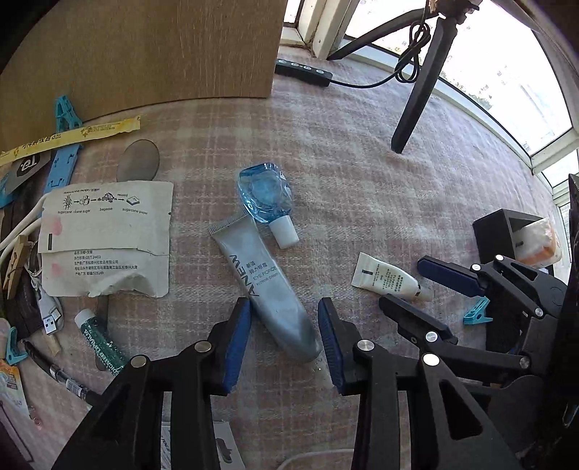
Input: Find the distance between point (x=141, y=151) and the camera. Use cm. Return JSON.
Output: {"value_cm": 13.6}
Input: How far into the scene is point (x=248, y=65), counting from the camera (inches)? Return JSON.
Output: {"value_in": 5.4}
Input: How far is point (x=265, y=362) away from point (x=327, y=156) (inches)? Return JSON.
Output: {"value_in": 6.1}
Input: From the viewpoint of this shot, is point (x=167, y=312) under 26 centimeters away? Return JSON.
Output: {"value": true}
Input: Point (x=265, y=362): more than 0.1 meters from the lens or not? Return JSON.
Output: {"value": true}
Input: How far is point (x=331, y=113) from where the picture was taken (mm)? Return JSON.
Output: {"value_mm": 181}
